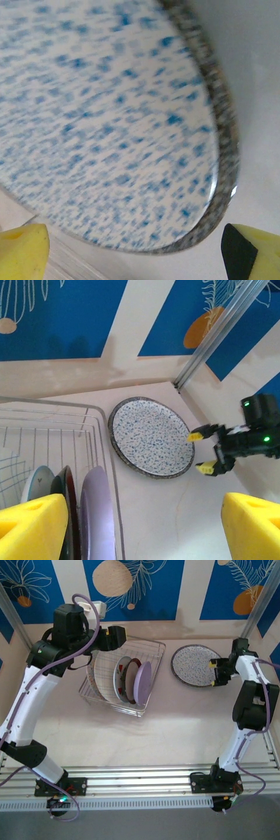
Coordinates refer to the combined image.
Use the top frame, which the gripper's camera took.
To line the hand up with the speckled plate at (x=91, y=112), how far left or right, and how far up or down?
left by 0.028 metres, up by 0.025 metres

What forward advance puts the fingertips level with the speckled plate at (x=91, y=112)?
about 0.074 metres

